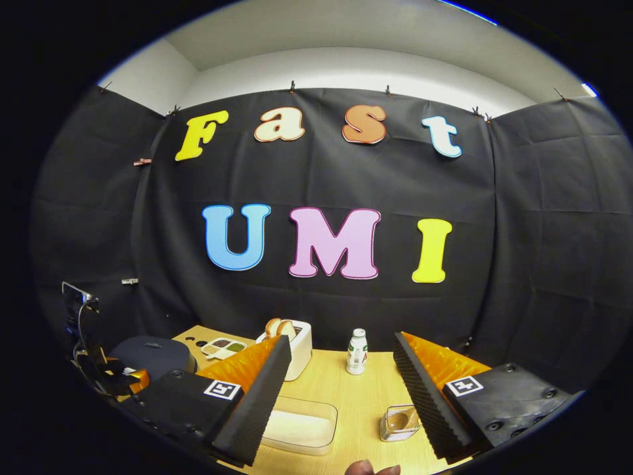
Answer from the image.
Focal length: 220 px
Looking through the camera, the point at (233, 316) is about 87 centimetres away.
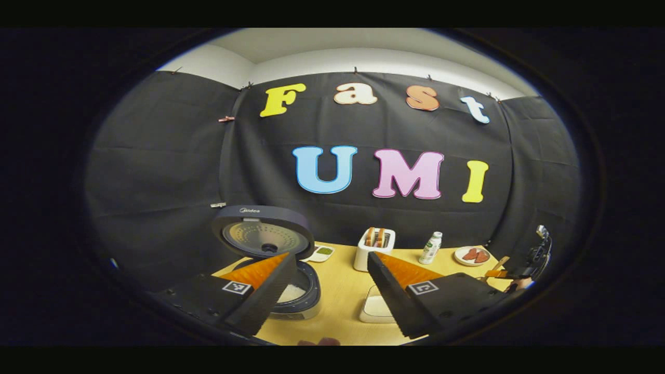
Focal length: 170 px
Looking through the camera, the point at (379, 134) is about 76 centimetres away.
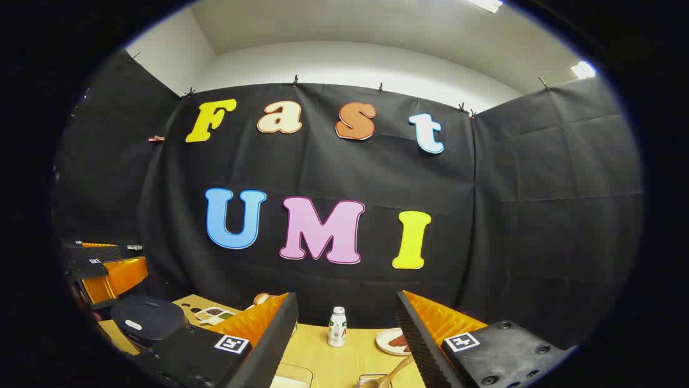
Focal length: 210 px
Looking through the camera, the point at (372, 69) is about 123 centimetres away.
